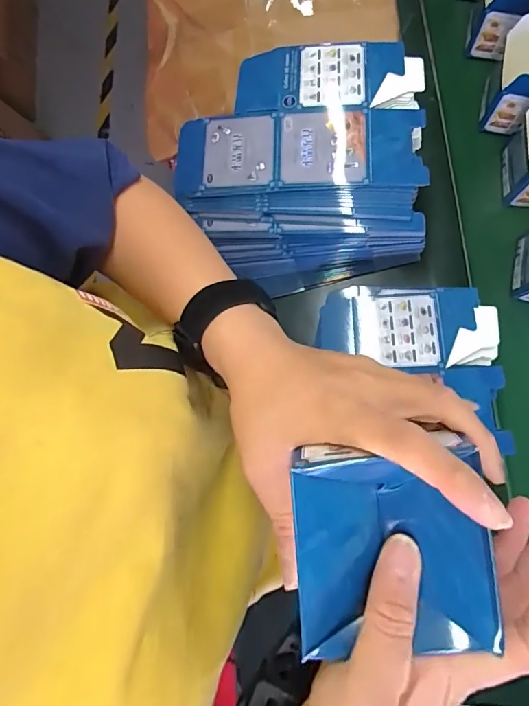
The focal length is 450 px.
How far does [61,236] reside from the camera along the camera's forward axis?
0.850 feet

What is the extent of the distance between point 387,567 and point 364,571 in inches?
0.55

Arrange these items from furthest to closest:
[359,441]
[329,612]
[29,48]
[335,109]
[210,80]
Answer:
[29,48], [210,80], [335,109], [329,612], [359,441]

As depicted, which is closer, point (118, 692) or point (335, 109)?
point (118, 692)

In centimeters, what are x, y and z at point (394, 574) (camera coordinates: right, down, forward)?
(5.9, 8.8, 21.7)

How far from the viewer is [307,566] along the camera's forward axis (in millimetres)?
226

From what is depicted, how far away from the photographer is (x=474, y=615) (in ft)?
0.695

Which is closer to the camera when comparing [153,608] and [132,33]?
[153,608]

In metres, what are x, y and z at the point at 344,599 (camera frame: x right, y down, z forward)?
(0.039, 0.102, 0.231)

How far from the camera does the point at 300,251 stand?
18.75 inches

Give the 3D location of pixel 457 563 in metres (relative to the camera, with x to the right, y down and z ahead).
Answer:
(0.086, 0.084, 0.213)

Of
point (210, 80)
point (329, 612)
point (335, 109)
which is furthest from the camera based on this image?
point (210, 80)

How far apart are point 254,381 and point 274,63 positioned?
13.86 inches

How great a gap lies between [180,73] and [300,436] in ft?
1.609

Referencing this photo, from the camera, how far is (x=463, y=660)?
0.694 ft

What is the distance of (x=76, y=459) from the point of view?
209 mm

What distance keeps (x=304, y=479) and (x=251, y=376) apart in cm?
5.6

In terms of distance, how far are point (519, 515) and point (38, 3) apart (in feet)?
6.077

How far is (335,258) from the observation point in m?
0.495

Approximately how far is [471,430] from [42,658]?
0.608ft

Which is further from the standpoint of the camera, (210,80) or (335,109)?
(210,80)

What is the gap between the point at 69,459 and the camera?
0.681 feet

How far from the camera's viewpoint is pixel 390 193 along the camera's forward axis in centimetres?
38.9
